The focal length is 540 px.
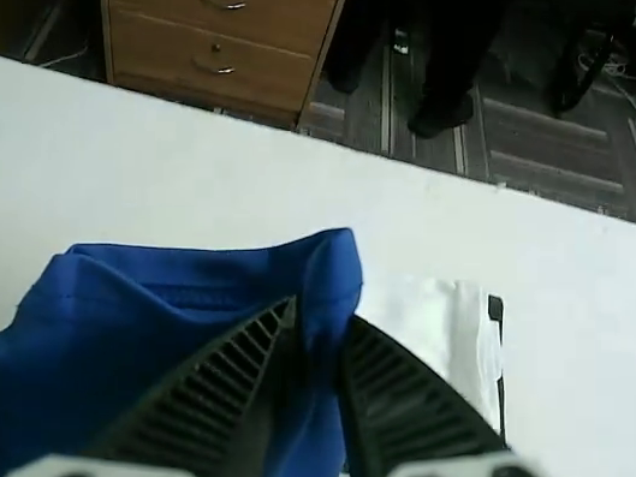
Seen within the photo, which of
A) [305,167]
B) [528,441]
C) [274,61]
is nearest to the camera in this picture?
[528,441]

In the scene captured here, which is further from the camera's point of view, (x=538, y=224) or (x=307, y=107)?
(x=307, y=107)

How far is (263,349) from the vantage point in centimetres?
11.4

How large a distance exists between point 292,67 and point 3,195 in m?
1.075

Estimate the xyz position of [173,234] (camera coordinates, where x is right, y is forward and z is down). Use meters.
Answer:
(-0.112, 0.425, -0.003)

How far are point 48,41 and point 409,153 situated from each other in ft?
3.352

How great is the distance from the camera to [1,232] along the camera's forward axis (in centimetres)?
39.5

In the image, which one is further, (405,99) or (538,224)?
(405,99)

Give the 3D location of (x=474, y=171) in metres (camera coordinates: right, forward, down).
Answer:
(0.451, 1.545, -0.194)

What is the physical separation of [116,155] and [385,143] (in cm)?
114.8

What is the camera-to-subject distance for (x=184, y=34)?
1331mm

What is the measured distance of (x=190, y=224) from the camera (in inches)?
17.08

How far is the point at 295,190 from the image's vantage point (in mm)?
476

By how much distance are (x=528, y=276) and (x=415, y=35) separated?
1.522m

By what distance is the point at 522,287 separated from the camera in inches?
18.84

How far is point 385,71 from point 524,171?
52.6 centimetres

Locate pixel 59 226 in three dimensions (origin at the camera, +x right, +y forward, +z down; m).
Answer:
(-0.189, 0.407, -0.009)

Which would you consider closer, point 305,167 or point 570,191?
point 305,167

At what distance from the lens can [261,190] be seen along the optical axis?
467mm

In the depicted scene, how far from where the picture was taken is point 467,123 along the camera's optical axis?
5.392ft

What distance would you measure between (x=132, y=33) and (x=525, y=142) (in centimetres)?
115.7

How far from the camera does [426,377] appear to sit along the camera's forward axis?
0.336ft

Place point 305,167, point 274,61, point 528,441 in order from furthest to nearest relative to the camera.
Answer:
point 274,61 > point 305,167 > point 528,441
